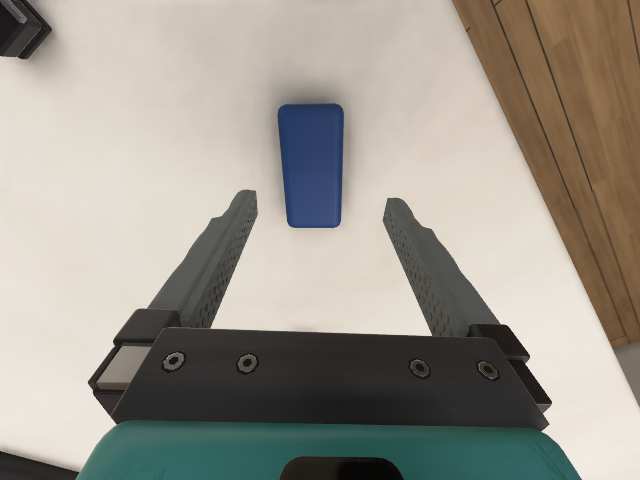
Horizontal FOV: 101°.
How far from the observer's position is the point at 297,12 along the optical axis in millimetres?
156

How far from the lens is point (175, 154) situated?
0.653 feet

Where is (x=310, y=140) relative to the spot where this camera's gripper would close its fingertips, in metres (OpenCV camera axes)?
(-0.007, -0.044, 0.007)

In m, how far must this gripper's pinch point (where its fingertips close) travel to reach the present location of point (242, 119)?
0.087

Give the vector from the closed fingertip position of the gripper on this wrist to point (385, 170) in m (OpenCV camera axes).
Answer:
(0.051, -0.033, 0.040)

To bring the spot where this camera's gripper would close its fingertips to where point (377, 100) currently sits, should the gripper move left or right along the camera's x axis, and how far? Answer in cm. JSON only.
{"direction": "right", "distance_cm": 3.9}

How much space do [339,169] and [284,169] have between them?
3.9 cm

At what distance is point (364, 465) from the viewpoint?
0.134 ft

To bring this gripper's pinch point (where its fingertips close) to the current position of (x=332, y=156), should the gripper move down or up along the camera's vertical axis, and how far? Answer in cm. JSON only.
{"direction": "up", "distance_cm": 3.5}

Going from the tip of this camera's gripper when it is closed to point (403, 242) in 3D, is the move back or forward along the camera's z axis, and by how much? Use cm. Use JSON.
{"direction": "back", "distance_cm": 3.5}

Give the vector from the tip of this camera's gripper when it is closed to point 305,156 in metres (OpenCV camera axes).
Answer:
(-0.011, -0.036, 0.012)

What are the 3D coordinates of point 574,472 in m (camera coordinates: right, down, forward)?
(0.042, 0.038, 0.043)

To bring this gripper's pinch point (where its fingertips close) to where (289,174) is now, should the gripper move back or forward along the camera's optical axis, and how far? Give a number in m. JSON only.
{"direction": "forward", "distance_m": 0.019}

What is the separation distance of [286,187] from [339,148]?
1.85 inches

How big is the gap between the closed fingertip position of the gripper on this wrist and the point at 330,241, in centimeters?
7.9

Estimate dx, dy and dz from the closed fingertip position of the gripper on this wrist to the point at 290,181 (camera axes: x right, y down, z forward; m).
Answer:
(-0.022, -0.021, 0.022)

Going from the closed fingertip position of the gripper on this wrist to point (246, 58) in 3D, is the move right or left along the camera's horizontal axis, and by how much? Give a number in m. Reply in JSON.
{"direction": "left", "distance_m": 0.048}

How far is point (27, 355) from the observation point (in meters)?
0.329

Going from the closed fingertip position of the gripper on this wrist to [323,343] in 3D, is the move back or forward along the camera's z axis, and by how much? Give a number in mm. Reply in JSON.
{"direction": "back", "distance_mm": 106}

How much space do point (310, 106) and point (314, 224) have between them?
83 mm
